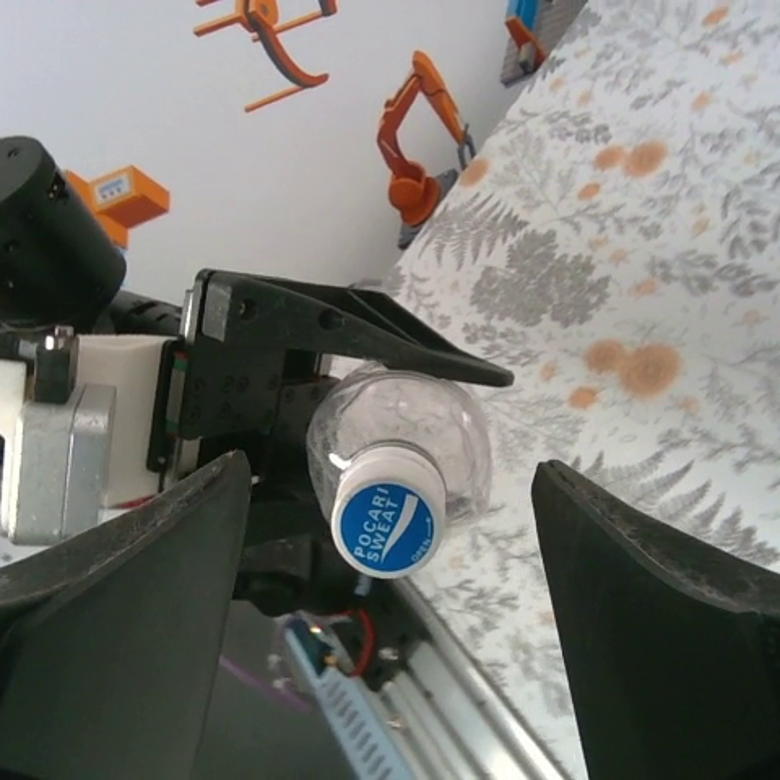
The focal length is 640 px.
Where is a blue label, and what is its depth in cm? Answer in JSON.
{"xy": [387, 527], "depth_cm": 16.6}
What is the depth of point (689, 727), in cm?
7.0
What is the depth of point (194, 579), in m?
0.11
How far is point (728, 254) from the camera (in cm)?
48.6
